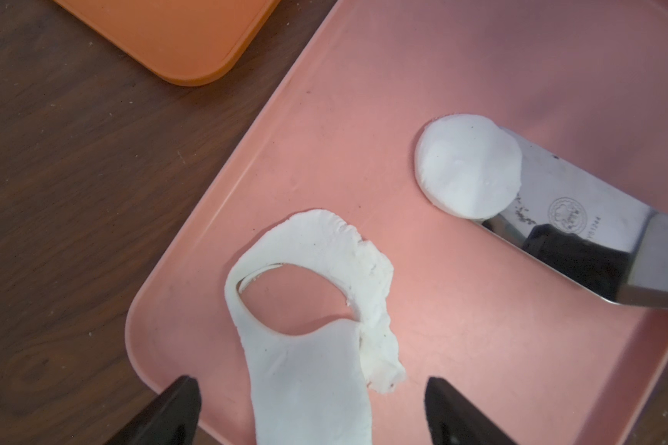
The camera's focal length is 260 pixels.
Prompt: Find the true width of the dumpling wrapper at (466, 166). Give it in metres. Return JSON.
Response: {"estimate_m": 0.064}

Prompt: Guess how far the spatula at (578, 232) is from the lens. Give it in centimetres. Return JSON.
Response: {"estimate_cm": 15.8}

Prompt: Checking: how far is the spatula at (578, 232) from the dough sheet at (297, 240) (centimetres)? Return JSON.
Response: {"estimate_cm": 17.2}

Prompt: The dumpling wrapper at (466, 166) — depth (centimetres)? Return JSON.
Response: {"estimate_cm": 16.3}

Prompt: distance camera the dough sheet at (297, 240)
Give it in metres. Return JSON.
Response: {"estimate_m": 0.160}

